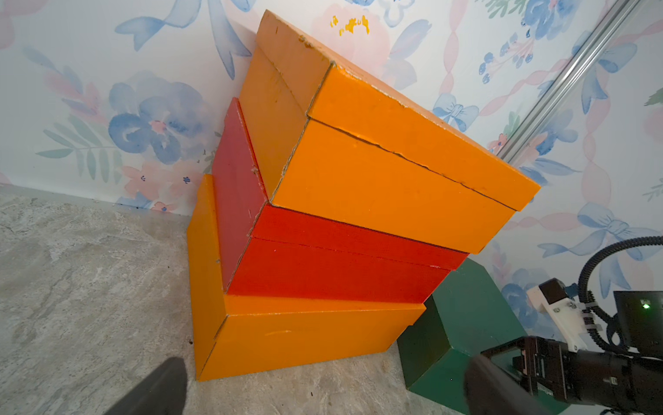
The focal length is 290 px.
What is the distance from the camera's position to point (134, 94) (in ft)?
1.381

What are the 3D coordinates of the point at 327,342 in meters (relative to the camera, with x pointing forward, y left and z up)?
(0.410, 0.007, -0.175)

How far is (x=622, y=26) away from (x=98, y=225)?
1.096 m

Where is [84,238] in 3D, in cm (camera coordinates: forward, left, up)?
(40.0, 34.2, -4.0)

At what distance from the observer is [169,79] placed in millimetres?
427

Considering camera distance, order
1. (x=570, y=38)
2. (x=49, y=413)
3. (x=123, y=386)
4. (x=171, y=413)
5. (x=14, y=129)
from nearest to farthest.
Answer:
(x=171, y=413), (x=49, y=413), (x=123, y=386), (x=14, y=129), (x=570, y=38)

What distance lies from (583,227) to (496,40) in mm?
437

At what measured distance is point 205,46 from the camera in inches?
16.59

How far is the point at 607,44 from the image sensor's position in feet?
2.200

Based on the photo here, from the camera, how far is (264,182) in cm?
26.6

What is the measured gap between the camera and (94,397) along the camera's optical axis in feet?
0.934

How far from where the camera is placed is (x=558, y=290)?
0.425m

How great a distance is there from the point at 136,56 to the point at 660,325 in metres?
0.703

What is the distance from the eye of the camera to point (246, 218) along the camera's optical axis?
0.916 feet

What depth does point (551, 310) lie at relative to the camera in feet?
1.380

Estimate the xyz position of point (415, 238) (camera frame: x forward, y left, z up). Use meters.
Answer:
(0.351, -0.100, -0.035)

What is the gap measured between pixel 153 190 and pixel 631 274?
928mm

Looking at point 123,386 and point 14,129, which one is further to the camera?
point 14,129

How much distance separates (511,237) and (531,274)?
98 millimetres

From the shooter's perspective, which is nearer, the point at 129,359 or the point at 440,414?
the point at 129,359

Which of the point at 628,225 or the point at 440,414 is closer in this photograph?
the point at 440,414

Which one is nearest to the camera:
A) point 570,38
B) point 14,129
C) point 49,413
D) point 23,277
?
point 49,413

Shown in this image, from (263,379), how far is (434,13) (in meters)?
0.620
